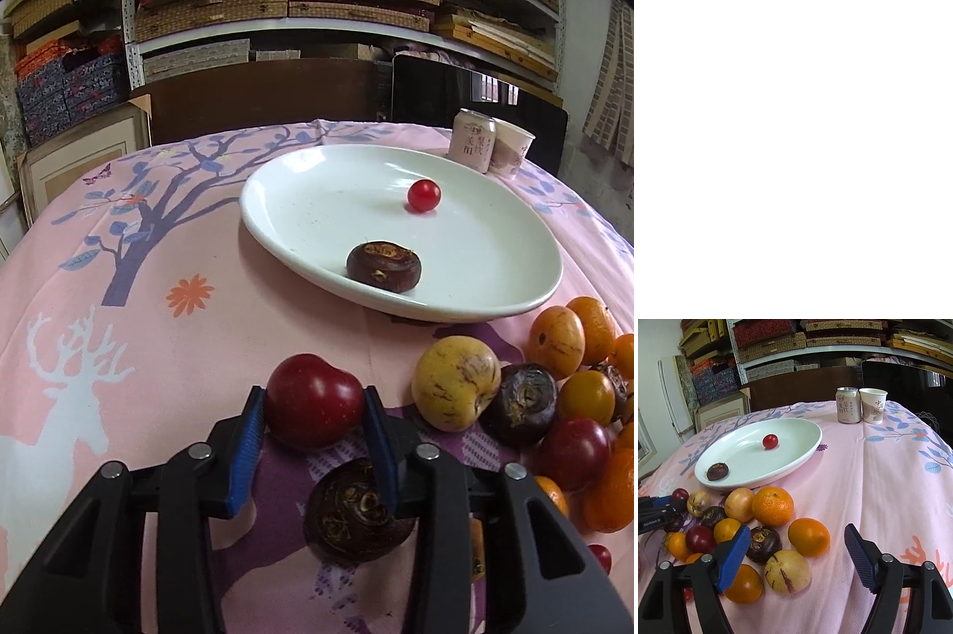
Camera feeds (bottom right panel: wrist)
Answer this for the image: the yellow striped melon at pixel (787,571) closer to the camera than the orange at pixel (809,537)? Yep
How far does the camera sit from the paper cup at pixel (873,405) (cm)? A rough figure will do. 32
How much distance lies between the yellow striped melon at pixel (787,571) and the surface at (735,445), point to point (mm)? 333
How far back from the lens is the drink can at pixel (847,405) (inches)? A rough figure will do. 14
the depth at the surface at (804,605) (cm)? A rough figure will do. 10
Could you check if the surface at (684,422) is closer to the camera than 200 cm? Yep
